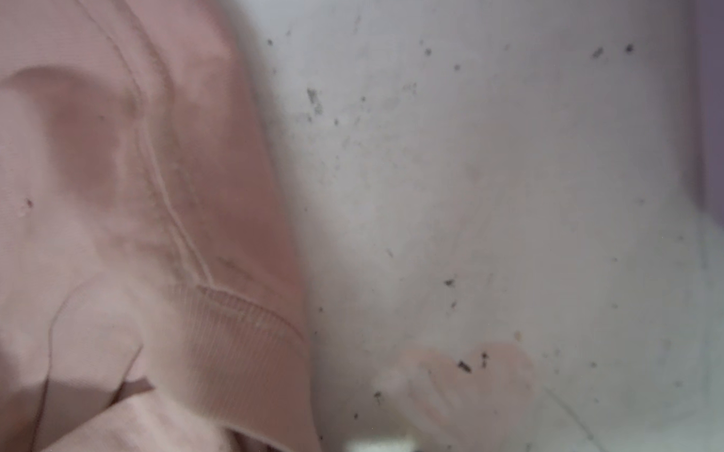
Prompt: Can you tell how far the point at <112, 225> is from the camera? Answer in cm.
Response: 9.0 cm

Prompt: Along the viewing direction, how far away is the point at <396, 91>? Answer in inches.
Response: 3.5 in

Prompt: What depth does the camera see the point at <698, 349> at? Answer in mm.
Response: 83 mm

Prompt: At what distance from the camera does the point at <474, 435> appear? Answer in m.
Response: 0.093 m

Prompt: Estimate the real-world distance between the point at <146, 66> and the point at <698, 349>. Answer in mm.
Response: 144 mm

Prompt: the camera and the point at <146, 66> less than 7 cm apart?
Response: no

